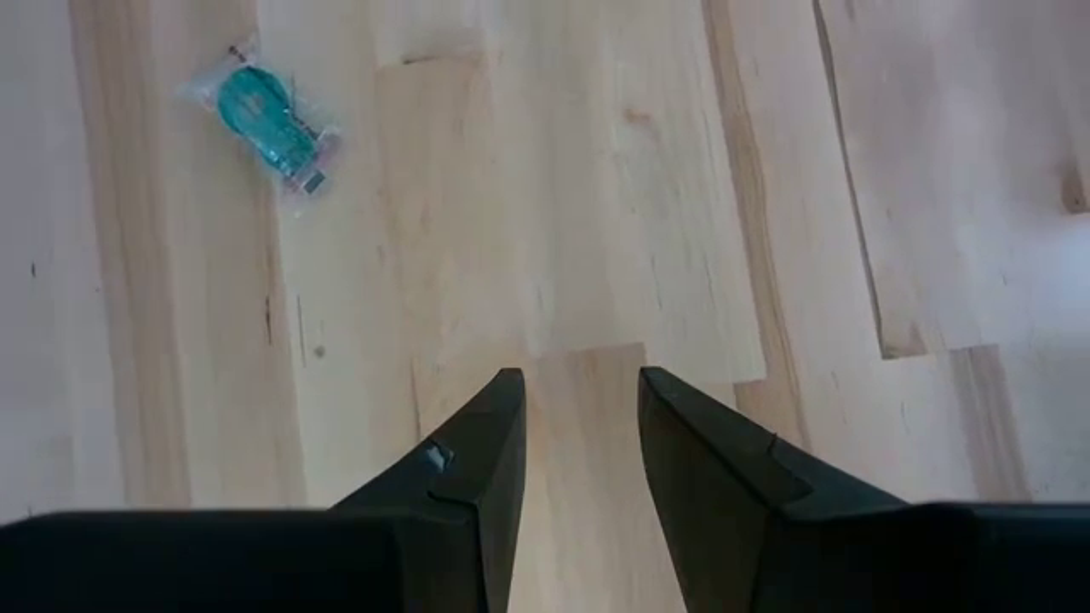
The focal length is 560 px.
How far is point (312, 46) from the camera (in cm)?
22.1
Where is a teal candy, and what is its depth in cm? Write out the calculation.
Location: (256, 101)
Edges: (228, 78), (312, 162)
Size in pixels = sqrt((312 - 228)**2 + (162 - 78)**2) = 119 px
Real size ~ 4.3 cm
Distance from the camera = focal length * real size / size in pixels = 560 * 4.3 / 119 = 20.2 cm
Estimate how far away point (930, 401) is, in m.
0.205
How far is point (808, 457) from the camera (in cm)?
7.0
